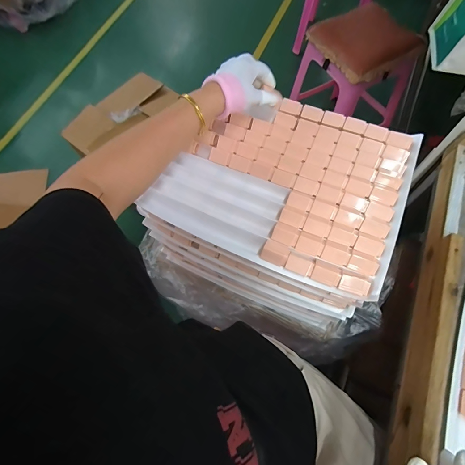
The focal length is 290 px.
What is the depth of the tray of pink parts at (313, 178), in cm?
47.8
